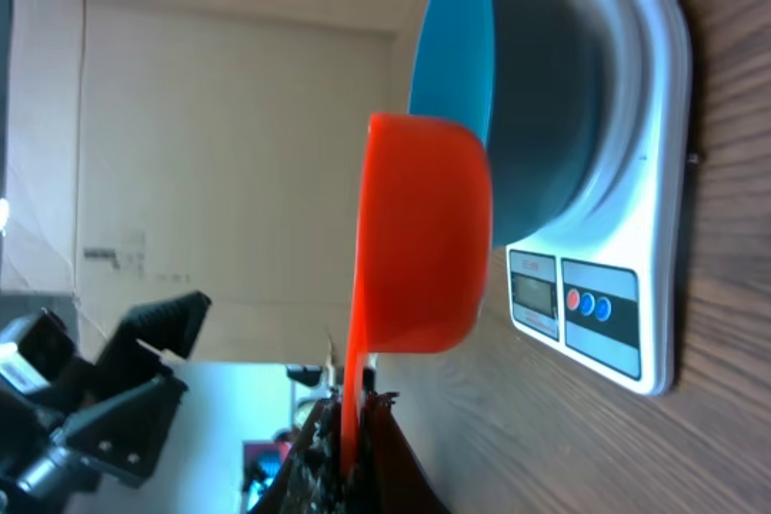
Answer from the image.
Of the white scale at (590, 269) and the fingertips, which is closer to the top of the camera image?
the white scale at (590, 269)
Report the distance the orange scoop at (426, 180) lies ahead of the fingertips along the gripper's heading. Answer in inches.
1.0
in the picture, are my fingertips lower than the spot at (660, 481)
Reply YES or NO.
NO
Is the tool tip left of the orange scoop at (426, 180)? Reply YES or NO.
YES
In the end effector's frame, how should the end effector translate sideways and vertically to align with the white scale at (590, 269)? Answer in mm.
right by 124, then down by 42
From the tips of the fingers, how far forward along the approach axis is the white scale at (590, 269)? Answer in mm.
158
